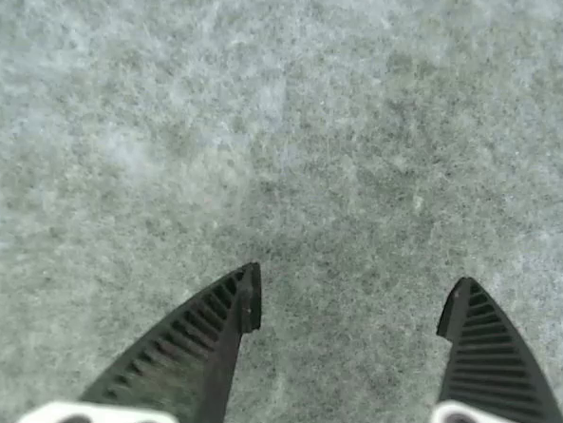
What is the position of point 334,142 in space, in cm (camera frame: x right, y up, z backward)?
(2.1, 2.7, -16.8)

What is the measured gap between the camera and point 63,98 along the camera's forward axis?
158mm

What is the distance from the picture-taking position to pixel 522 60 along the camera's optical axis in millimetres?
178

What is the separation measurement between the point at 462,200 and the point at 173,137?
118mm

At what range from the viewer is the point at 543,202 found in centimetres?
17.8

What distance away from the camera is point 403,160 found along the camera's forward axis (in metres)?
0.171

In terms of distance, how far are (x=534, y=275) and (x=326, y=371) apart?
96 mm

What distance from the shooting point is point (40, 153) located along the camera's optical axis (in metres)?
0.158

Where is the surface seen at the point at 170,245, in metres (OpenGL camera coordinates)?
(-0.042, -0.013, -0.163)

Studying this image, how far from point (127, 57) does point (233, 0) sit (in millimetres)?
45

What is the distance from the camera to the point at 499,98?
0.176 meters

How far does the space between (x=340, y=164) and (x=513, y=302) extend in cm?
9.3

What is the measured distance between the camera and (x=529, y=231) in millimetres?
177

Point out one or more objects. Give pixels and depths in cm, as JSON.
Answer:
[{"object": "tabletop", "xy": [268, 95], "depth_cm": 16.5}]

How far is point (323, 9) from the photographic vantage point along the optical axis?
6.59 inches
